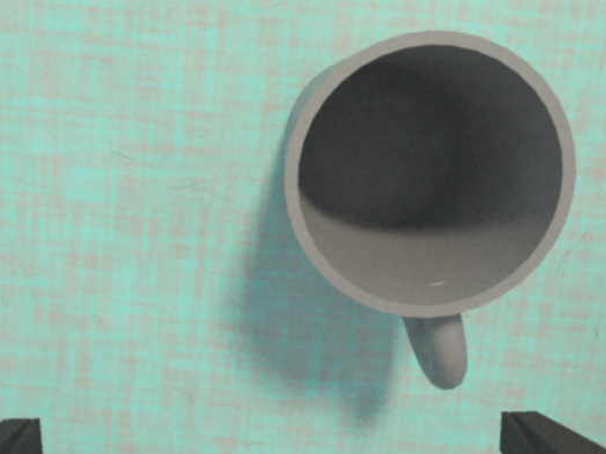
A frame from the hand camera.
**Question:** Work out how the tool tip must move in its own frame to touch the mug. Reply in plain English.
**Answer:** I can touch the mug with my fingertips by moving 2.3 in right, 1.6 in up and 4.0 in forward.

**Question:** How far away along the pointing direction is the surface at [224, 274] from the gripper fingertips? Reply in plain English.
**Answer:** Depth-wise, along the approach, the surface at [224, 274] lies in front of the fingers by 4.2 in.

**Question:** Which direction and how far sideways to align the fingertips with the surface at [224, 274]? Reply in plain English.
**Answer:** The lateral move that lines the hand up with the surface at [224, 274] is 0.7 in left.

